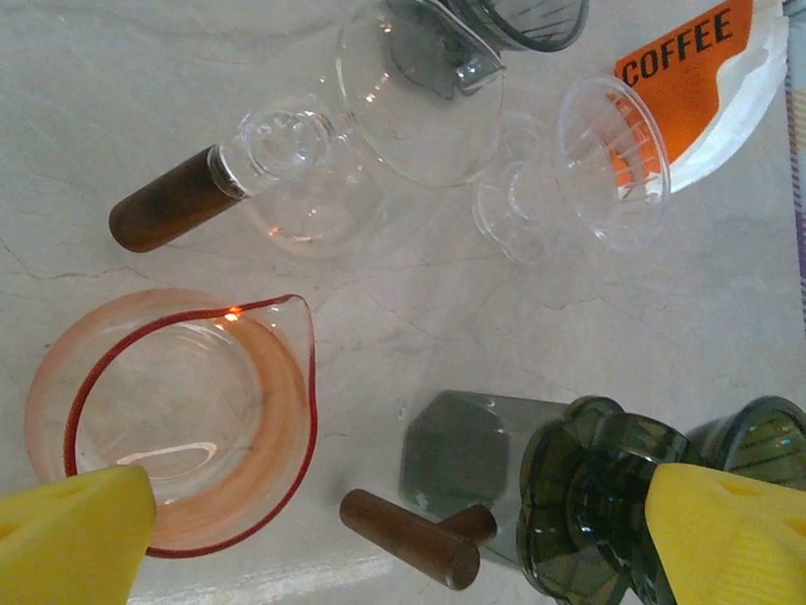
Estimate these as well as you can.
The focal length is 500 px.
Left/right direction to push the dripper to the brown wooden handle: left.
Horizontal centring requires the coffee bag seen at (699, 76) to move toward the left.
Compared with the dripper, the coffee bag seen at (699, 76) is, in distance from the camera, farther.
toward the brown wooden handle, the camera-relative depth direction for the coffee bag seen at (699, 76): closer
